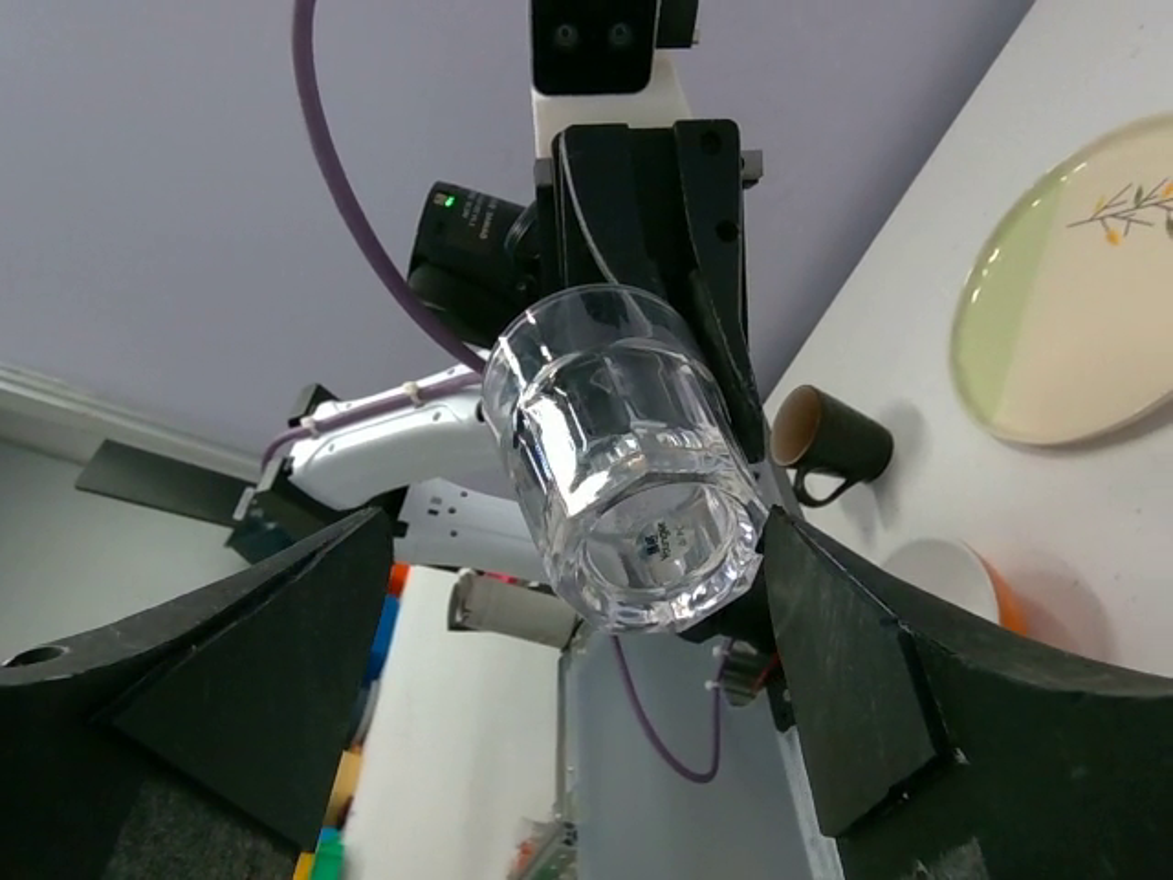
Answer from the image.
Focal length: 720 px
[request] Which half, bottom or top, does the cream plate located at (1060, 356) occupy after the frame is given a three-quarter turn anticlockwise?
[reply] Bottom
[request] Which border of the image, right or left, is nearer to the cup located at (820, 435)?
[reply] Right
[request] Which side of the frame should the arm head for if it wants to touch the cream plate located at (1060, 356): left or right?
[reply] Right
